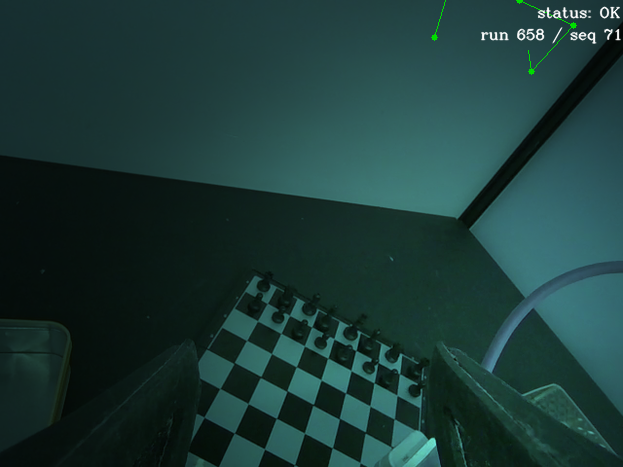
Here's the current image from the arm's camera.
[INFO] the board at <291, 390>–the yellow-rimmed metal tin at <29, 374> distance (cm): 24
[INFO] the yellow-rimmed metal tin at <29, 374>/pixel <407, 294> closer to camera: yellow-rimmed metal tin at <29, 374>
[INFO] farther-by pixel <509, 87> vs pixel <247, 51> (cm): 20
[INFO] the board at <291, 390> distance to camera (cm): 40
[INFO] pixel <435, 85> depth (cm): 66
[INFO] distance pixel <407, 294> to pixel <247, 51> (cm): 44
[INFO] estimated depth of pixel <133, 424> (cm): 6
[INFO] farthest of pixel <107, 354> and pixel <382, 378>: pixel <382, 378>
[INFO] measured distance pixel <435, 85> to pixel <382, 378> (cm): 50
